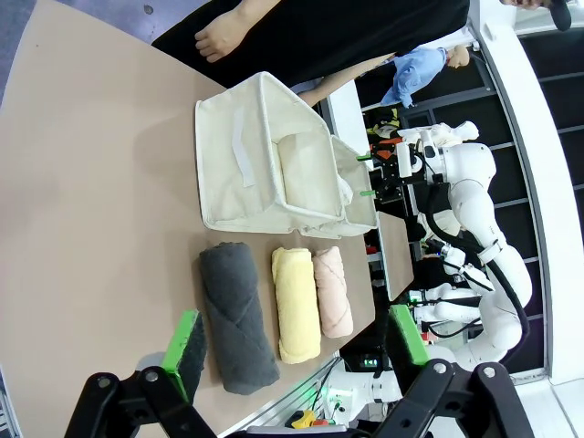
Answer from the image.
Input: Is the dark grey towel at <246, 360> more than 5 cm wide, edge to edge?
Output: yes
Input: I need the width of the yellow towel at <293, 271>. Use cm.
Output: 7.3
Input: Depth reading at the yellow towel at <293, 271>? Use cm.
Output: 59.4
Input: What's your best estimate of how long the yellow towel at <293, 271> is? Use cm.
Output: 20.7
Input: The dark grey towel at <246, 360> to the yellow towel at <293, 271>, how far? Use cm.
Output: 21.8
